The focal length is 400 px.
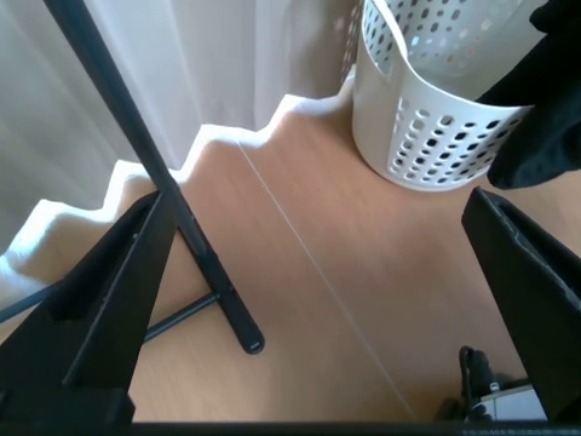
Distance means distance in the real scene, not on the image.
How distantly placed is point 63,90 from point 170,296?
387 millimetres

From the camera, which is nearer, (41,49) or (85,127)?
(41,49)

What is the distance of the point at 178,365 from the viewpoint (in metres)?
0.70

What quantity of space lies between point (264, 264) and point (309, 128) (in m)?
0.33

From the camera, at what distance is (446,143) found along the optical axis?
25.06 inches

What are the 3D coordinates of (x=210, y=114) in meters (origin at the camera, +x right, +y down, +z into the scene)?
(-0.168, -0.216, 0.831)

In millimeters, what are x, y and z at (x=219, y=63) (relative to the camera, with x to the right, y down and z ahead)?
(-123, -269, 693)

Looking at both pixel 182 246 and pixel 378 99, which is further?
pixel 182 246

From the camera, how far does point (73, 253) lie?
2.556ft

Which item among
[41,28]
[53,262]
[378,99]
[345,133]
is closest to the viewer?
[41,28]

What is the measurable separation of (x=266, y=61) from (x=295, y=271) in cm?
39.3

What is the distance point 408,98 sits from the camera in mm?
573

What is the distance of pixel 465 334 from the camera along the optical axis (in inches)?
28.94

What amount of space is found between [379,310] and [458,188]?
327mm

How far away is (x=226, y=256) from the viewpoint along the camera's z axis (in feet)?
2.57

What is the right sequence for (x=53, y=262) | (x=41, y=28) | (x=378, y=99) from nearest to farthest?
(x=41, y=28) < (x=378, y=99) < (x=53, y=262)

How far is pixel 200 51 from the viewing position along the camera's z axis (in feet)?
2.22

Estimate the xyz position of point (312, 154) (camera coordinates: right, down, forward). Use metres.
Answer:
(0.049, -0.141, 0.881)

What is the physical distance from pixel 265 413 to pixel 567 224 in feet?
2.36

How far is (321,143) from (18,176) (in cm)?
57.8

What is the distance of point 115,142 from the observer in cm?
74.1

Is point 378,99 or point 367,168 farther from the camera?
point 367,168

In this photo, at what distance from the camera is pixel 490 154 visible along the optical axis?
2.222 ft
